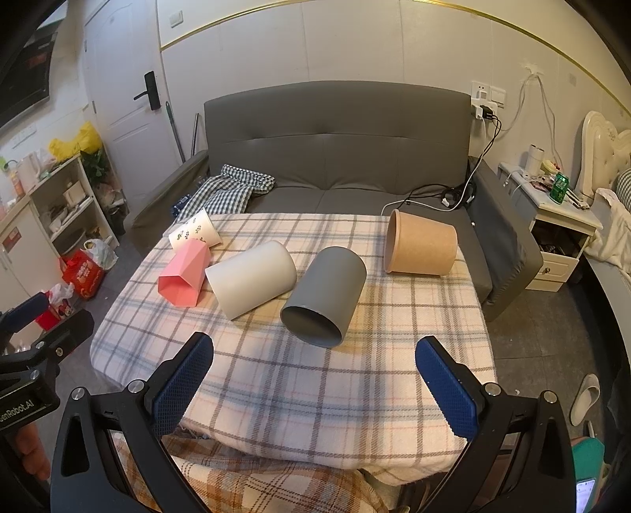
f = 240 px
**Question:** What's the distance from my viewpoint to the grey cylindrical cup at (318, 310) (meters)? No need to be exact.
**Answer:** 0.22 m.

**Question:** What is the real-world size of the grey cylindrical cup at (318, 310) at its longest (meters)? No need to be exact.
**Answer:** 0.12 m.

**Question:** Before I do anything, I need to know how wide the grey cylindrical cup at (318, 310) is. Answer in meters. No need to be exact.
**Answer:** 0.07 m.

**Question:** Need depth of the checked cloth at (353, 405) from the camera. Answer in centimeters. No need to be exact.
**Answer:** 21 cm.

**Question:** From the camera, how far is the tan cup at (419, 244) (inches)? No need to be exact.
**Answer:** 11 in.

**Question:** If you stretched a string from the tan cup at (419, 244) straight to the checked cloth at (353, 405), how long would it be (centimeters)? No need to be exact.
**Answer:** 20 cm.

